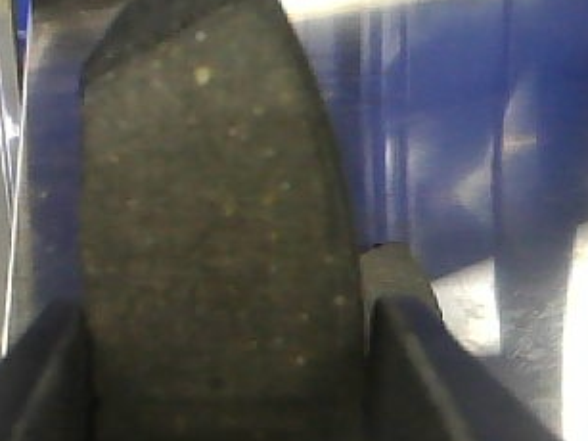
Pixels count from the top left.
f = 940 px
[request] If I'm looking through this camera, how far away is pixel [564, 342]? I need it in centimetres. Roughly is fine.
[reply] Roughly 44 centimetres.
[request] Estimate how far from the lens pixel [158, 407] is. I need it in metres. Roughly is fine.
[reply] 0.11 metres or so.
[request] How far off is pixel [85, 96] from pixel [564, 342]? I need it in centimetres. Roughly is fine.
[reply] Roughly 37 centimetres.
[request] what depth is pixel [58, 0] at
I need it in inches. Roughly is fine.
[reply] I'd say 24 inches.
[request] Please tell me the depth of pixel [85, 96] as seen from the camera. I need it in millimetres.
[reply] Roughly 108 millimetres.
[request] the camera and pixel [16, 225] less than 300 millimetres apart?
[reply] No
